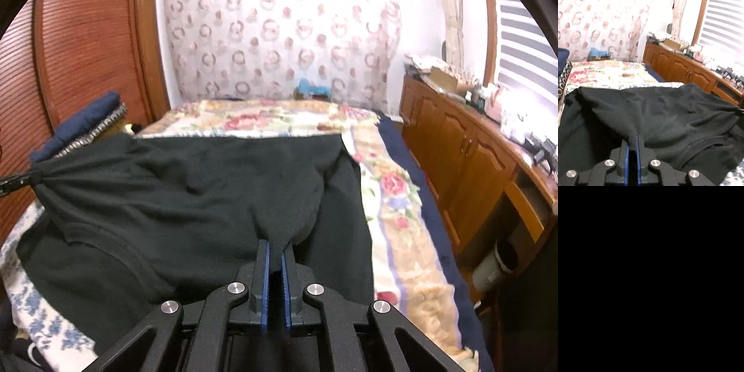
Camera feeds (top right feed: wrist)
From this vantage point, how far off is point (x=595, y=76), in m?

It's about 1.025 meters away.

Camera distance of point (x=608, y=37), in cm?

It's roughly 183.8 centimeters from the lens.

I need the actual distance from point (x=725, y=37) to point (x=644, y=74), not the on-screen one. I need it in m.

Somewhere around 1.399 meters.

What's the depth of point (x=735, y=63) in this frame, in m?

Maybe 1.459 meters.

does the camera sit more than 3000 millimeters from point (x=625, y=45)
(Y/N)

N

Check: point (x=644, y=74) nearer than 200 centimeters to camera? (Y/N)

Y

